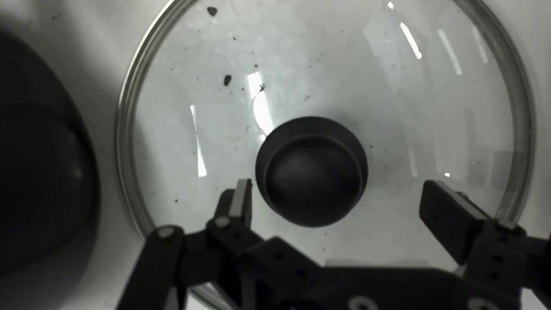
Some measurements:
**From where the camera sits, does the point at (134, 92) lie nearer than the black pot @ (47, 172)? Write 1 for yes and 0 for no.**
0

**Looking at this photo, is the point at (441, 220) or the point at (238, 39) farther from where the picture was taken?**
the point at (238, 39)

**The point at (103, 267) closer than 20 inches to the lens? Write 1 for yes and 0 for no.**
1

